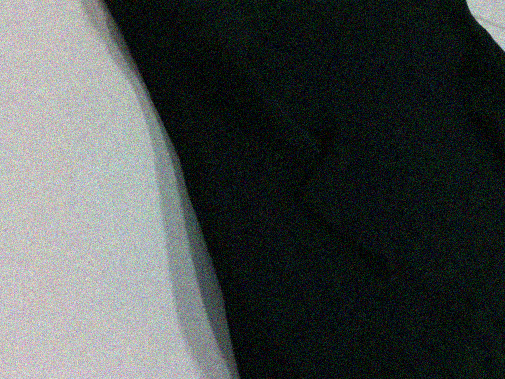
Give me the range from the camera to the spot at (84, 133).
21.2 cm
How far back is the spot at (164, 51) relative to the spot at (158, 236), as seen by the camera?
4.7 cm
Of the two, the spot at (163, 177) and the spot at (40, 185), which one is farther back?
the spot at (163, 177)
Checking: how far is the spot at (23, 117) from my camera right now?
20.0 cm
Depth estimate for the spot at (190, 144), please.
24.1 cm
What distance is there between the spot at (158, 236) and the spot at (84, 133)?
5.6 cm
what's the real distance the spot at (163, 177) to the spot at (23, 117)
6.3 cm
